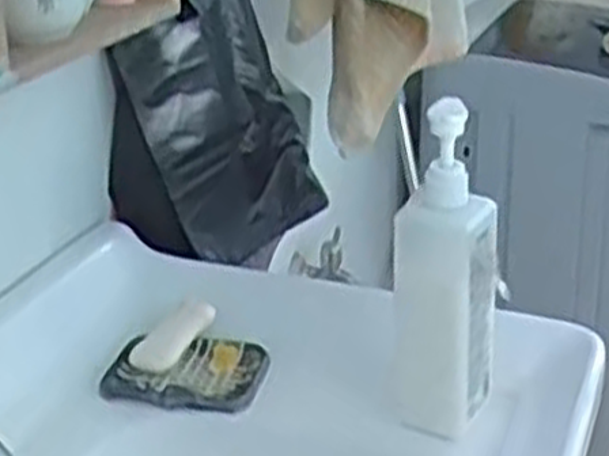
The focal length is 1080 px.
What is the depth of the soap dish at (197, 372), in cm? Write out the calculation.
Edges: (106, 371), (263, 381)
Physical span ≈ 12.5 cm
Span in the image = √((263 - 106)² + (381 - 371)²) = 157 px
Depth = focal length × physical span / span in the image = 1080 × 12.5 / 157 = 86.0 cm
